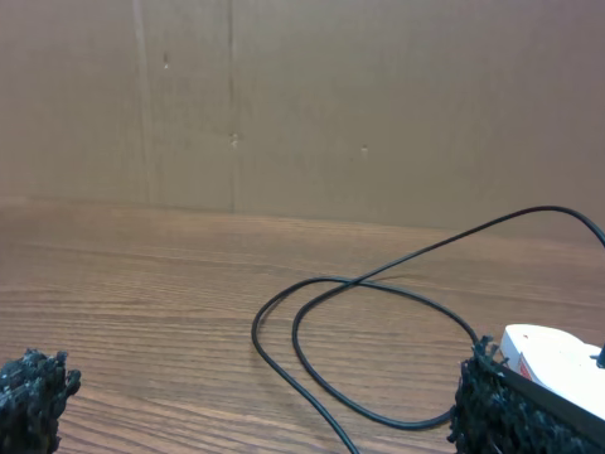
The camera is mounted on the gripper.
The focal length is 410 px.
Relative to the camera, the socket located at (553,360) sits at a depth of 28.2 cm.
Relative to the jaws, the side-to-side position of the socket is 20.1 cm to the right.
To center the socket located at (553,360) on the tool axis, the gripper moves 20.1 cm to the right and 13.2 cm down.
